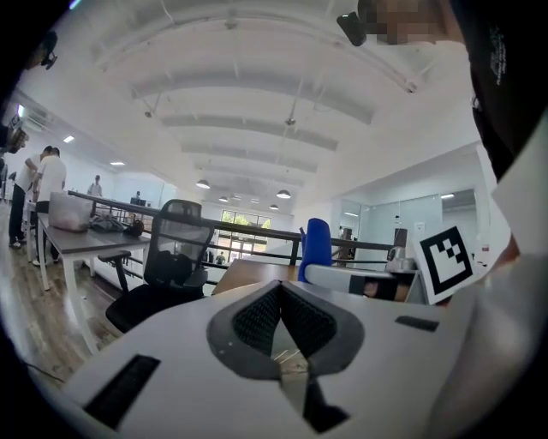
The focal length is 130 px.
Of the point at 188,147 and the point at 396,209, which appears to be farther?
the point at 188,147

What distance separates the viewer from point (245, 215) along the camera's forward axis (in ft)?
21.901

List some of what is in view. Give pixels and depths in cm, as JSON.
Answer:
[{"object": "cloth", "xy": [318, 246], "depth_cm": 16.7}]

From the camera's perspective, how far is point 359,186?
2.445 meters

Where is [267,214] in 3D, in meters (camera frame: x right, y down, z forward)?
(-0.504, -0.192, 6.798)

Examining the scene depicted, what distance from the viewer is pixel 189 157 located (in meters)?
4.345

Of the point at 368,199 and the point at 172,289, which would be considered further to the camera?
the point at 368,199

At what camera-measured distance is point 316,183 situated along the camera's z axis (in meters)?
4.698

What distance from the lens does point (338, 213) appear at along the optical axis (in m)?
3.907

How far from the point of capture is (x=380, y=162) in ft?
6.087

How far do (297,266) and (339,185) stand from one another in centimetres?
289.4

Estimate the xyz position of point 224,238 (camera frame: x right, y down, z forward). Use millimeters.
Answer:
(-2956, 1153, 6963)

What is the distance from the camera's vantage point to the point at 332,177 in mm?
3578

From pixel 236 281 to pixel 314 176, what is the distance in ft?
16.683

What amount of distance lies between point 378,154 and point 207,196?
23.380 ft

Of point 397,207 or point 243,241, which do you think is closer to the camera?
point 397,207

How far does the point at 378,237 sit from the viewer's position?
358.7 centimetres

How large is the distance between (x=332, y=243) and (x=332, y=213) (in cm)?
295.6
